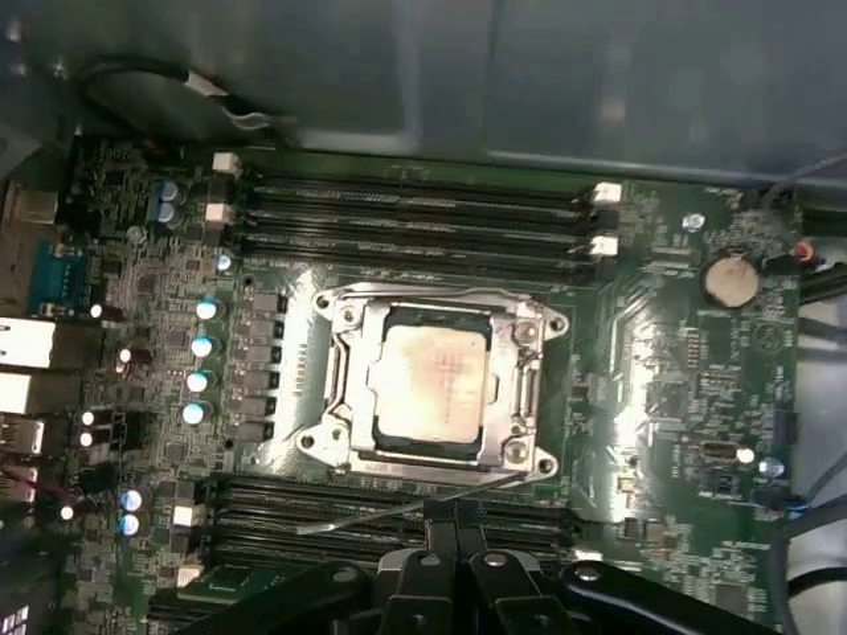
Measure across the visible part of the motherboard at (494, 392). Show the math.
Physical size ≈ 29.0 cm
Edge pixels: (82, 385), (792, 398)
Apparent size = √((792 − 82)² + (398 − 385)²) = 710 px
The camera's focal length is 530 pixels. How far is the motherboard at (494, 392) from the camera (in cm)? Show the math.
Depth = focal length × physical size ÷ apparent size = 530 × 29.0 ÷ 710 = 21.6 cm
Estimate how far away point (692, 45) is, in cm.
13.3
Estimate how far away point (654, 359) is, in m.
0.21
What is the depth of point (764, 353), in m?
0.21
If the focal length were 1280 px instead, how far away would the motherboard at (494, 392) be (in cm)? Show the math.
Depth = focal length × physical size ÷ apparent size = 1280 × 29.0 ÷ 710 = 52.3 cm
